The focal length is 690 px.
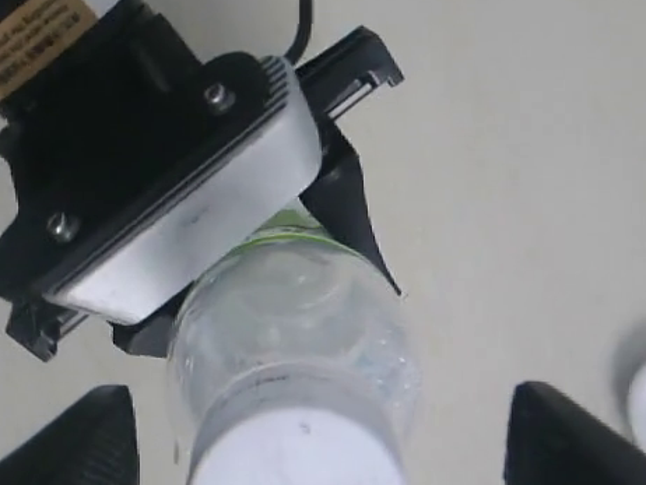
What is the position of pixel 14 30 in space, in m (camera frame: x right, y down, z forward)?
(-0.082, -0.057, 0.185)

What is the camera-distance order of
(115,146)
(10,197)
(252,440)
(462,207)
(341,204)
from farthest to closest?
(462,207)
(10,197)
(341,204)
(115,146)
(252,440)

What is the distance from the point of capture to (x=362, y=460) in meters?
0.117

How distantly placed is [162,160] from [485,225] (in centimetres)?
24.2

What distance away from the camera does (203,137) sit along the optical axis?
151 mm

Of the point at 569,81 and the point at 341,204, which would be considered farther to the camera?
the point at 569,81

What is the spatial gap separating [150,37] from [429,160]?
0.666 ft

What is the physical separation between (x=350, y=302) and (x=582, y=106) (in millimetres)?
263

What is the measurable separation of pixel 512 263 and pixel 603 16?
0.493ft

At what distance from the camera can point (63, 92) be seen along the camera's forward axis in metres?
0.193

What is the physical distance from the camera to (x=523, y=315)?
0.359 meters

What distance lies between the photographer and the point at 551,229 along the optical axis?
36.6 cm

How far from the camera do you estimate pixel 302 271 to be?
0.174 meters

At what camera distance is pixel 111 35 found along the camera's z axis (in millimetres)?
196

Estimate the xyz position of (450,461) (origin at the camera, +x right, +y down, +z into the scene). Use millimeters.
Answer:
(64, 110, 346)

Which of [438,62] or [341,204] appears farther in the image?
[438,62]

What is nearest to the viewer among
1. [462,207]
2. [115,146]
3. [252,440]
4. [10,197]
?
[252,440]

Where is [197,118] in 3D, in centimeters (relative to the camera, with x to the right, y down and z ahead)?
(-2.8, -2.8, 15.3)

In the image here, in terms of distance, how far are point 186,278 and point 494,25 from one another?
27.7 centimetres

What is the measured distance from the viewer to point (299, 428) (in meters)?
0.116

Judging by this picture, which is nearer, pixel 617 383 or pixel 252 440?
pixel 252 440

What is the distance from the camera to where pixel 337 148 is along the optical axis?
0.228 meters

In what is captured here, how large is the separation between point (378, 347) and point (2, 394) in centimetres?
23.7
